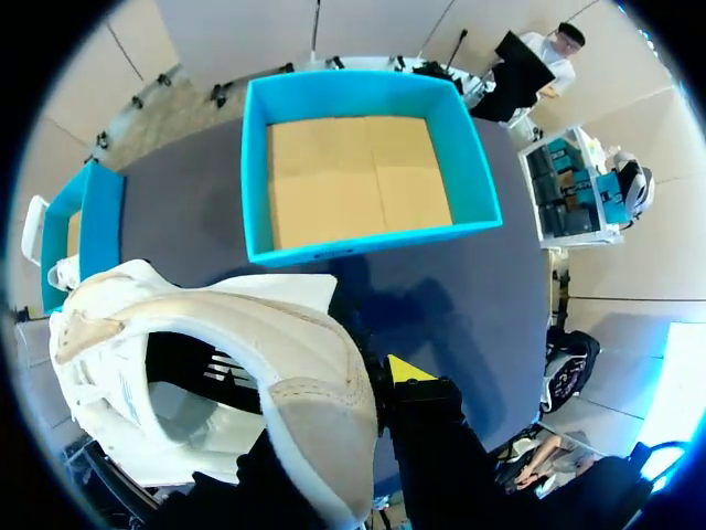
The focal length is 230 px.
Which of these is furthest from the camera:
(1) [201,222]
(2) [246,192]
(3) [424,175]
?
(3) [424,175]

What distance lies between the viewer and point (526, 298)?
51.1cm

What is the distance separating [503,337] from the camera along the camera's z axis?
488 millimetres

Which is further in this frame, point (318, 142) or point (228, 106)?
point (228, 106)

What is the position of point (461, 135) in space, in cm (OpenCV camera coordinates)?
(17.4, -25.5, 35.6)

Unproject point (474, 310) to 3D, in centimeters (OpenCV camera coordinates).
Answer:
(23.3, 8.6, 46.9)

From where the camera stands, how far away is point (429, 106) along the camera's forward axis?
0.40 metres

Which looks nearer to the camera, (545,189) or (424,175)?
(424,175)

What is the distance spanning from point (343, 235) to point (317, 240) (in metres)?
0.05

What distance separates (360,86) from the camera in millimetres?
321

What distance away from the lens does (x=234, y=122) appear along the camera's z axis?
0.36 m

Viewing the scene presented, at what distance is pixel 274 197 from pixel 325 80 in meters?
0.23

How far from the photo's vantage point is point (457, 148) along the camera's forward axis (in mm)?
381

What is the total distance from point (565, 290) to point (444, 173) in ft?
6.77

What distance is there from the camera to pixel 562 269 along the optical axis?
63.37 inches

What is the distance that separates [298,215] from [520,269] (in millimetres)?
534

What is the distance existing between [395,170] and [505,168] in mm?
342

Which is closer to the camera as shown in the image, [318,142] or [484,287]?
[318,142]

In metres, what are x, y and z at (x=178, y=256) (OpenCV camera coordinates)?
(-0.371, -0.029, 0.339)

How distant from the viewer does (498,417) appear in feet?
1.60

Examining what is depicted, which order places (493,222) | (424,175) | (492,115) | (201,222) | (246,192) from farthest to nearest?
(492,115) → (424,175) → (201,222) → (493,222) → (246,192)

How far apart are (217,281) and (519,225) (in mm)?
700

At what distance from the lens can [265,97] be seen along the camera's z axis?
291mm
